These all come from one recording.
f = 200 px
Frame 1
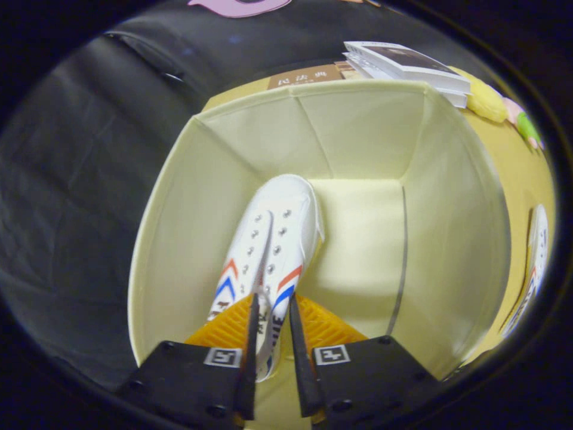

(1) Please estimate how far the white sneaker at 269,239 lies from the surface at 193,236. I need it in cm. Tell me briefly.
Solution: About 6.8 cm.
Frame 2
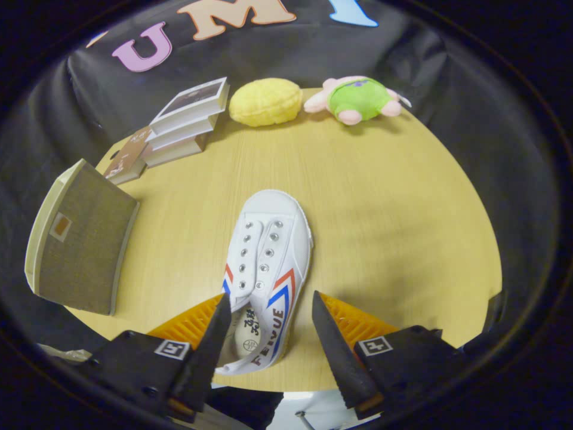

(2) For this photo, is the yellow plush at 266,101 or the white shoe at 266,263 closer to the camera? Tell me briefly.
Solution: The white shoe, by the look of it.
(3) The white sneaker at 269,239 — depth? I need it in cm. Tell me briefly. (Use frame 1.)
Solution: 15.2 cm or so.
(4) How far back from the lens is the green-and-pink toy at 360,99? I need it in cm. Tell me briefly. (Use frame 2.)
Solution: 27.9 cm or so.
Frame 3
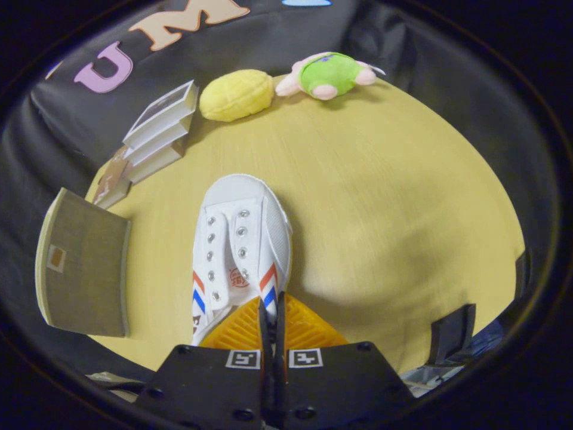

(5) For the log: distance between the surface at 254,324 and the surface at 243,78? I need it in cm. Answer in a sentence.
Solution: That's roughly 44.3 cm.
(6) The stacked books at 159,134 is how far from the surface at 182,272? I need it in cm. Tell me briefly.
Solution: About 31.3 cm, straight-line.
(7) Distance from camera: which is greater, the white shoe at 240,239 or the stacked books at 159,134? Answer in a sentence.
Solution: The farther one is the stacked books.
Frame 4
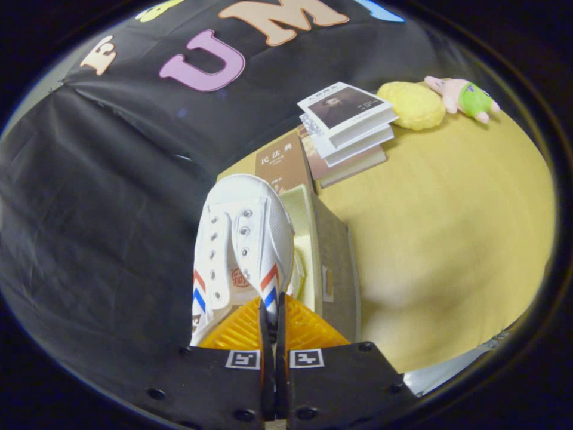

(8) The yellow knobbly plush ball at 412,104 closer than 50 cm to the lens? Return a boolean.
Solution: true
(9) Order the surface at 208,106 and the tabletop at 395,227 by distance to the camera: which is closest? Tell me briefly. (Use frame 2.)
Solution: The tabletop at 395,227, I think.
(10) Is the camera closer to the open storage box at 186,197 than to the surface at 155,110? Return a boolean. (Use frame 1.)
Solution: true
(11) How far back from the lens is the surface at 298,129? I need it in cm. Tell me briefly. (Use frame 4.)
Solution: Depth: 58.0 cm.
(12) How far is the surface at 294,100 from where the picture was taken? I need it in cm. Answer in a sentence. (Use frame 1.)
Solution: That's 12.1 cm.
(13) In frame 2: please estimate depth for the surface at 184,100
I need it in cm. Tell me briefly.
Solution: 35.4 cm or so.
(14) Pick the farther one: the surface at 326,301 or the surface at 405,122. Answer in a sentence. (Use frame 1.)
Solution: The surface at 326,301 lies farther out.
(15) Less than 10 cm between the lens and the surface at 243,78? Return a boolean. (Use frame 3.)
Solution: false
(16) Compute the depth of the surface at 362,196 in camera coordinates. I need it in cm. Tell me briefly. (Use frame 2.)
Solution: Looks like 26.4 cm.
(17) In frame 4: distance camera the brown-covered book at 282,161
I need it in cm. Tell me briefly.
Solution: Estimated at 52.4 cm.
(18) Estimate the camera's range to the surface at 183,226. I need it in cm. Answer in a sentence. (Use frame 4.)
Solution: I'd say 78.9 cm.
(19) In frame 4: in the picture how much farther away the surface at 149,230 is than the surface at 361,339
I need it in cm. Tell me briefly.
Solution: by 40.9 cm
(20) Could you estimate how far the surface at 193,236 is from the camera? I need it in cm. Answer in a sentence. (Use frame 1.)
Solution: Its depth is about 15.6 cm.
